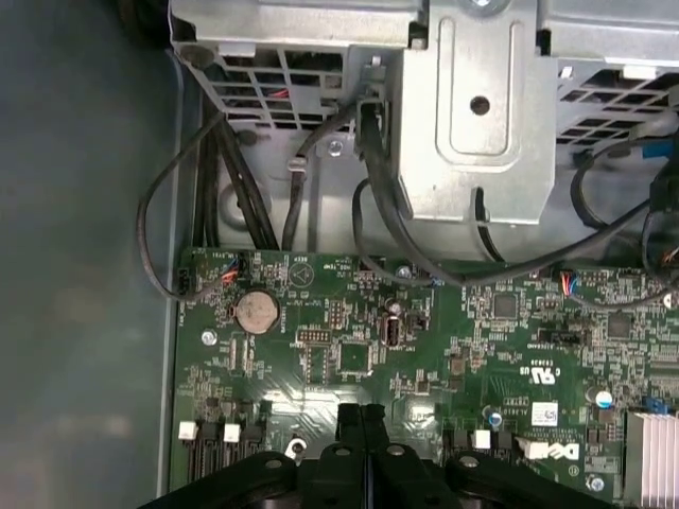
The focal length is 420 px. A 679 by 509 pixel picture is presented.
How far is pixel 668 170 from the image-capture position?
16.1 cm

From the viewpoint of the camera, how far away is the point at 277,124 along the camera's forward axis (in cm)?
20.8

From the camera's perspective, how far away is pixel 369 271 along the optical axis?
209 mm

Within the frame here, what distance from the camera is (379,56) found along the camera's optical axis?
0.136 metres

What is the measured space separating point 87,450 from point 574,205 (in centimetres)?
22.6

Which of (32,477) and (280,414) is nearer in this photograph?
(32,477)

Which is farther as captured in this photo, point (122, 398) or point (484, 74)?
point (122, 398)

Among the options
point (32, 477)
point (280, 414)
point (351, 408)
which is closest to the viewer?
point (32, 477)

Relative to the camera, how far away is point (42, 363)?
0.114 meters

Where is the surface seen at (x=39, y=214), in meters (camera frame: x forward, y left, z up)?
(0.110, 0.078, 0.012)

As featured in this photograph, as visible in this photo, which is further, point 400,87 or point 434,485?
point 400,87

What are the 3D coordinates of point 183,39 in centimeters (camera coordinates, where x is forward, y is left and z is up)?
(13.3, 4.9, 7.0)

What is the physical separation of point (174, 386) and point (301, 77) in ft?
0.512

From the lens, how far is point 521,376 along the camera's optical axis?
8.21 inches

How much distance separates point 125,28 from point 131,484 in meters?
0.177

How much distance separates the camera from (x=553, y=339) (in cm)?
20.6

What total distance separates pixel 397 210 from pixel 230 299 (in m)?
0.105

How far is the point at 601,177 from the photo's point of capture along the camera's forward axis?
8.88 inches

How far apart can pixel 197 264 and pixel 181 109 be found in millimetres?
75

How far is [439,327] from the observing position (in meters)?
0.209

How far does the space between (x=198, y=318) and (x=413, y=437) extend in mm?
121

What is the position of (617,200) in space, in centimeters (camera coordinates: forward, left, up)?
(22.5, -15.2, 3.2)

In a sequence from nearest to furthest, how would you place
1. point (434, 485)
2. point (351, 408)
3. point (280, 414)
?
1. point (434, 485)
2. point (351, 408)
3. point (280, 414)
